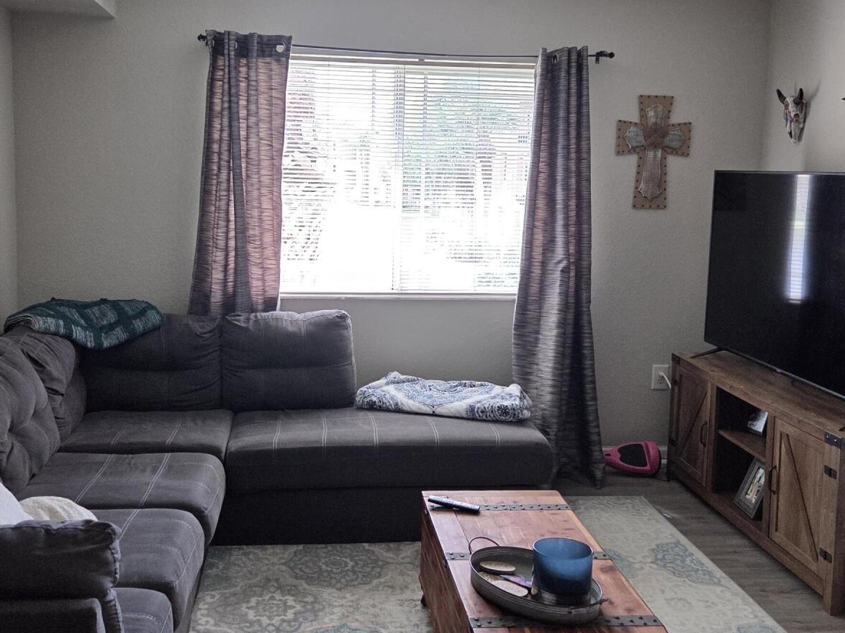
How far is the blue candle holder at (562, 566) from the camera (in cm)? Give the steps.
Edges: (564, 537), (564, 603)
True span ~ 17.7 cm
Span in pixels = 603 - 537 = 66 px
Focal length ~ 960 px
Distance from the camera = focal length * true span / span in pixels = 960 * 17.7 / 66 = 257.5 cm
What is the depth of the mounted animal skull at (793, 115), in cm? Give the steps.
Edges: (781, 90), (796, 143)
True span ~ 25.6 cm
Span in pixels = sqrt((796 - 781)**2 + (143 - 90)**2) = 55 px
Distance from the camera = focal length * true span / span in pixels = 960 * 25.6 / 55 = 446.8 cm
